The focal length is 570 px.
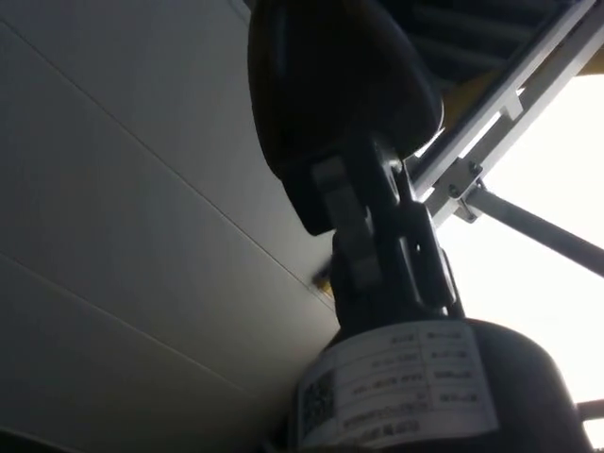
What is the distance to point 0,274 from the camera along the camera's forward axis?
138.6cm

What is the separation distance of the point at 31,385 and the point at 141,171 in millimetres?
702

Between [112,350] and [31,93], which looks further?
[112,350]

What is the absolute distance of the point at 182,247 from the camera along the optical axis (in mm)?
1701

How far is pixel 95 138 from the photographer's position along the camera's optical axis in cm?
132.2

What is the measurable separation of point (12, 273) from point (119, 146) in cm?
40.2

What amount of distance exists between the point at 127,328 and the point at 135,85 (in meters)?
0.771

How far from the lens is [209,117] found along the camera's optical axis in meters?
1.510

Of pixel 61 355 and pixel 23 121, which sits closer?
pixel 23 121

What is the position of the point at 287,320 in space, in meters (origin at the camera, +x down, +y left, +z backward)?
(0.334, 0.066, -2.287)

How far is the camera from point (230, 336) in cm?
211.7

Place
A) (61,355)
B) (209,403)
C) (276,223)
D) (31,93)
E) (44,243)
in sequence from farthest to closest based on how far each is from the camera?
(209,403), (276,223), (61,355), (44,243), (31,93)

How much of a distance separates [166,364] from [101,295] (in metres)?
0.464

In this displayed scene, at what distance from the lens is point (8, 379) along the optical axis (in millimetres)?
1564

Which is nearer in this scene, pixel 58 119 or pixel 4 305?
pixel 58 119

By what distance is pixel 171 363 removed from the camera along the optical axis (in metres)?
1.984

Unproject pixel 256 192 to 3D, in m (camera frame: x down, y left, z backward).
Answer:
(-0.136, 0.148, -1.776)

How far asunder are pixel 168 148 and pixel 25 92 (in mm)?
377

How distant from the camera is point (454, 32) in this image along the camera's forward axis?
9.358ft

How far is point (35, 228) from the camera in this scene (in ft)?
4.446

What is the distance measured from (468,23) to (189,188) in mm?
1851

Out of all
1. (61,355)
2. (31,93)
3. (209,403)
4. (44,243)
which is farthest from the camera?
(209,403)

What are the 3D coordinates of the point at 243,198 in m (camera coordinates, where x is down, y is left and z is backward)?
(-0.117, 0.183, -1.753)
